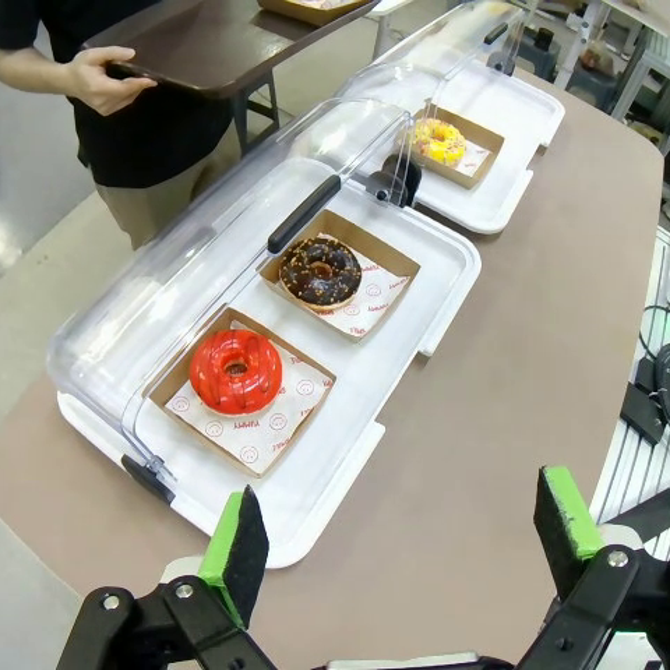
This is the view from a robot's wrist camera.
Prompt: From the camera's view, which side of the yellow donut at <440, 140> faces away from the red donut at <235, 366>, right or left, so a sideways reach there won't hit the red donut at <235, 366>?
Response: Right.

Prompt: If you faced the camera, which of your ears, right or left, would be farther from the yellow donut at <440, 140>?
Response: Right.

